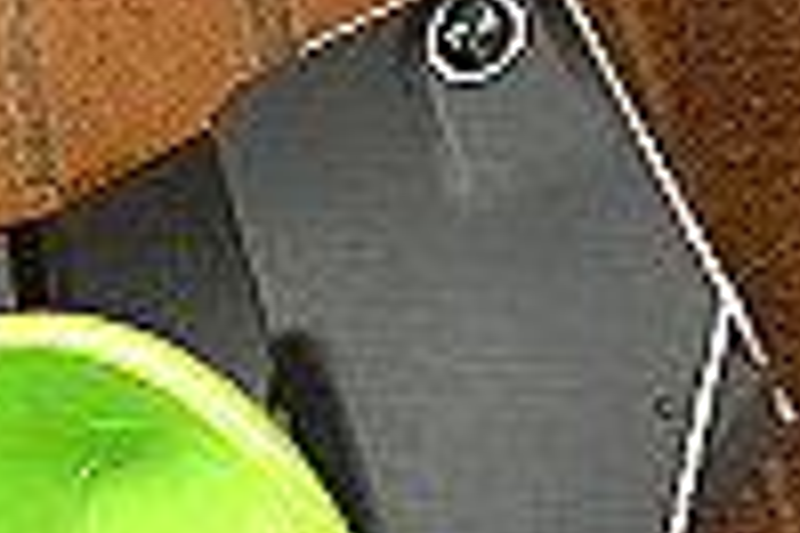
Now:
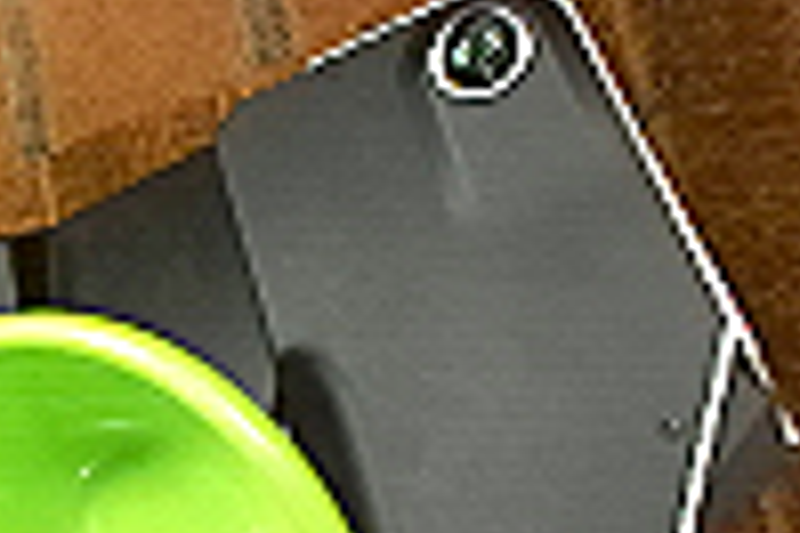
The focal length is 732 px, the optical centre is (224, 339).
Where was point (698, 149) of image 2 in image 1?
[723, 191]
